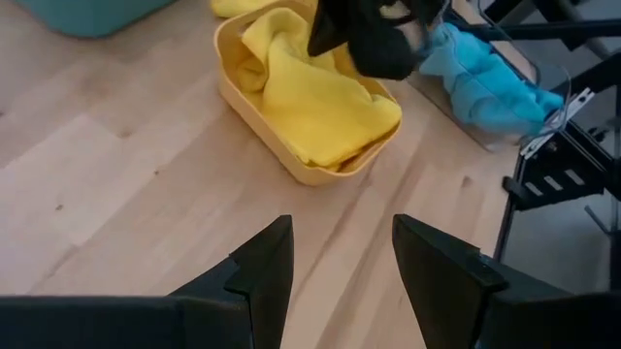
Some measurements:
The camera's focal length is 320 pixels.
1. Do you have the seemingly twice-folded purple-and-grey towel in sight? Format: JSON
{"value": false}
2. Is there a yellow towel in this image? Format: JSON
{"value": true}
